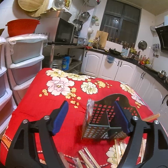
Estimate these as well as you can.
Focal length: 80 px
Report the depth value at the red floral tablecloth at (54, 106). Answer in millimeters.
around 327 mm
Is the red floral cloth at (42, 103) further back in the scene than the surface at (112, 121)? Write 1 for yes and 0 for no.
1
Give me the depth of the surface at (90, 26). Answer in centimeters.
around 175.0 cm
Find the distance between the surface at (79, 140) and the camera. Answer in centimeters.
around 21.9 cm
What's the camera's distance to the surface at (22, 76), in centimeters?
around 45.6 cm
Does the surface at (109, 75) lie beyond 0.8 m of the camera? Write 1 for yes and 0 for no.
1
